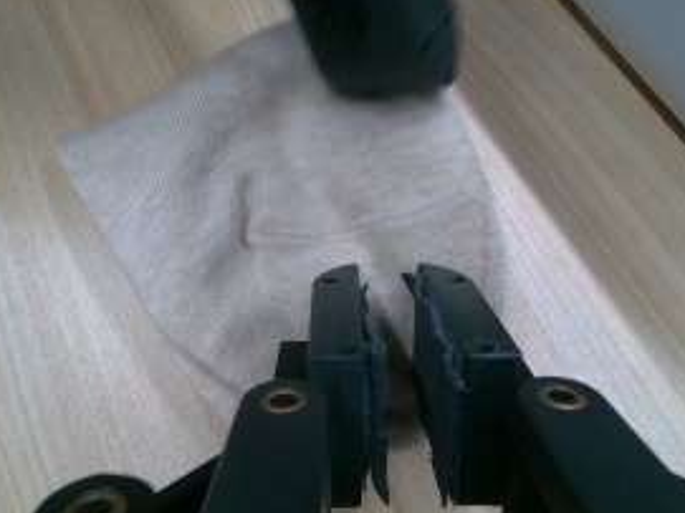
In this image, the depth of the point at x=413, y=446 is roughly 10.3cm.
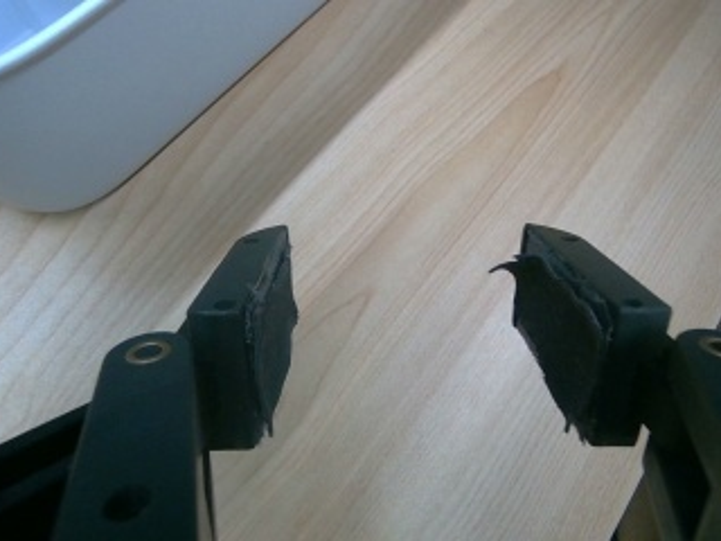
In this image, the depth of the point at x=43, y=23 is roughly 19.0cm.
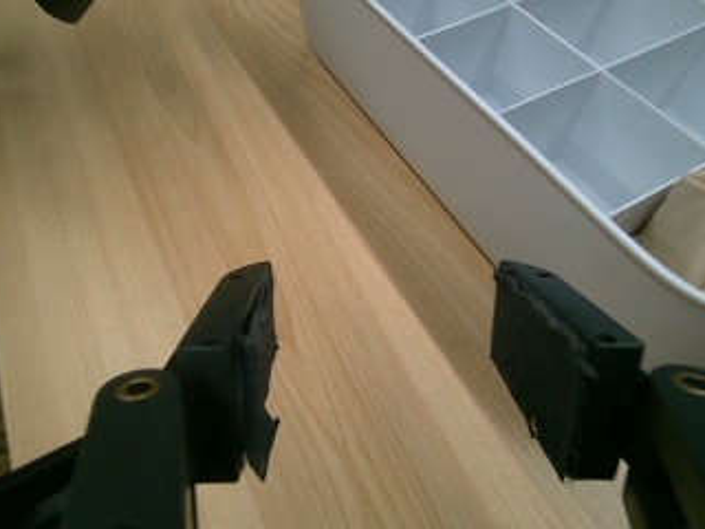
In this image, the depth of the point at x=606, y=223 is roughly 14.1cm.
